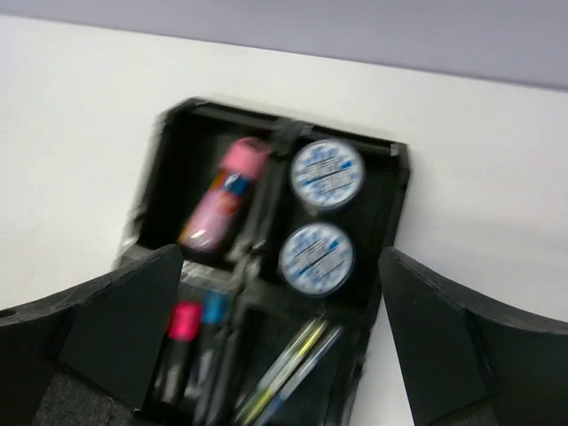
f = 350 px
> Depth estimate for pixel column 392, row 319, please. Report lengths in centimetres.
Pixel column 392, row 319 is at a depth of 13.1 cm.
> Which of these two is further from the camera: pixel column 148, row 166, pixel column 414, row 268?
Of pixel column 148, row 166 and pixel column 414, row 268, the one farther from the camera is pixel column 148, row 166.
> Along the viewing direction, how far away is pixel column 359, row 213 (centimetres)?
The range from the camera to pixel column 359, row 213 is 38.4 cm.
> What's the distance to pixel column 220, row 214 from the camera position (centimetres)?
From the lens, pixel column 220, row 214 is about 36.1 cm away.
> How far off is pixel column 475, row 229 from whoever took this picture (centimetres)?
Looking through the camera, pixel column 475, row 229 is about 37.9 cm away.
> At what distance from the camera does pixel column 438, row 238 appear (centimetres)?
Pixel column 438, row 238 is at a depth of 38.1 cm.
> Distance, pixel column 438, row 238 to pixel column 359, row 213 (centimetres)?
The Euclidean distance from pixel column 438, row 238 to pixel column 359, row 213 measures 9.1 cm.
